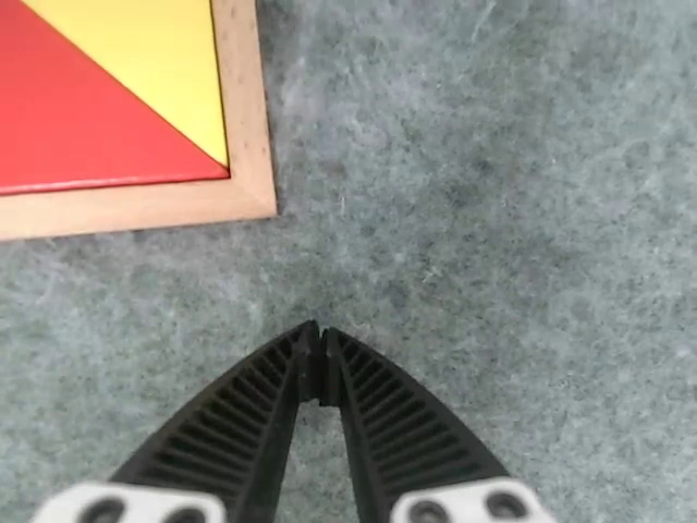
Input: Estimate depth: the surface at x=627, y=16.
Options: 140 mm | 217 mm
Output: 140 mm
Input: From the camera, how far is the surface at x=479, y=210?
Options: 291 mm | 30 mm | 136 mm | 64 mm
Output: 136 mm
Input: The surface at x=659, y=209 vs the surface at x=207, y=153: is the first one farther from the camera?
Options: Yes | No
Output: Yes
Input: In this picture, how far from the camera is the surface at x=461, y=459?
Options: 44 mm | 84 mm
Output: 84 mm
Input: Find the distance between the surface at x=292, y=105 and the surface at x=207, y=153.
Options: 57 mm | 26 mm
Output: 26 mm
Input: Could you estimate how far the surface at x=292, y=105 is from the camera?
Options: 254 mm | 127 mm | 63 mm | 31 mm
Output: 127 mm
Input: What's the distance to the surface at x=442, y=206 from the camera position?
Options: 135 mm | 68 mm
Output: 135 mm
